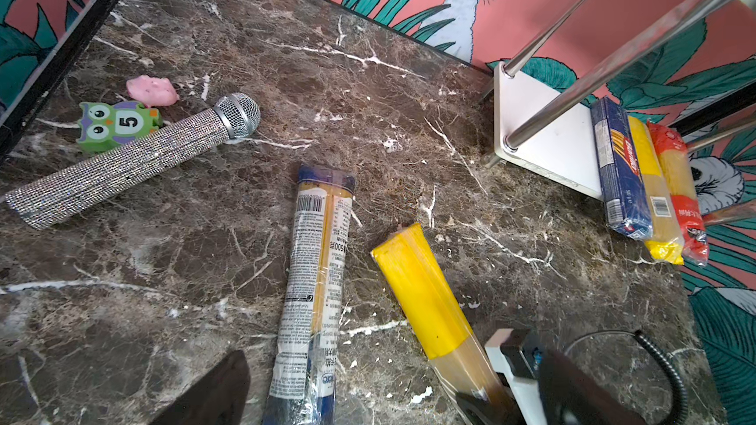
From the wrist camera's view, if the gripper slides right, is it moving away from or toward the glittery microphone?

Away from.

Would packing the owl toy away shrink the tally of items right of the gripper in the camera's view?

No.

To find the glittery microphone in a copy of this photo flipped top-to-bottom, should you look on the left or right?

Left.

